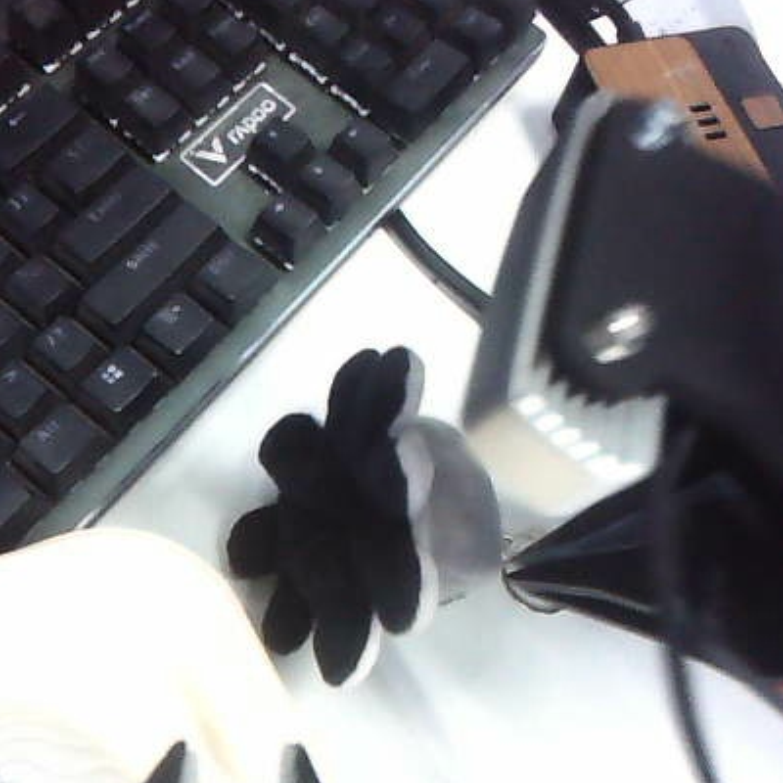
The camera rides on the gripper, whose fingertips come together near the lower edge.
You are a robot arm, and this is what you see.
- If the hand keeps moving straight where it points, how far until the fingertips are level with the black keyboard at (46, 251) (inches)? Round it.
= 7
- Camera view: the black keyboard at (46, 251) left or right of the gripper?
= left
